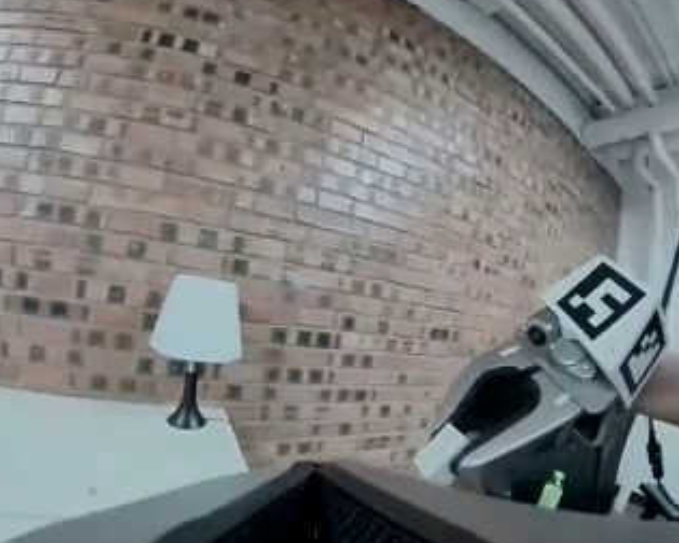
Q: For point <113, 212> and point <292, 330>, which is farther from the camera?
A: point <292, 330>
Q: Where along the depth axis is point <434, 356>, counting from the camera? Answer in cm. Spell it out.
A: one hundred thirteen centimetres
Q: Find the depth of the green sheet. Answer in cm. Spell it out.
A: not in the image
